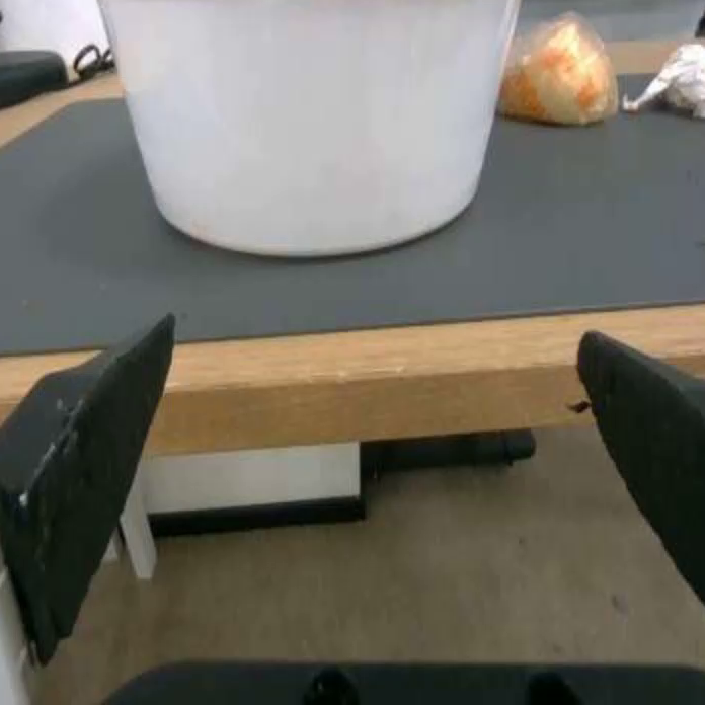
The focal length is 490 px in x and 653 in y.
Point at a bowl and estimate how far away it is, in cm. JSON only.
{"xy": [306, 108], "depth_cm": 19.7}
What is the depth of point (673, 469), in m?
0.090
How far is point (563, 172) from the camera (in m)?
0.312
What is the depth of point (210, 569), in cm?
106.2
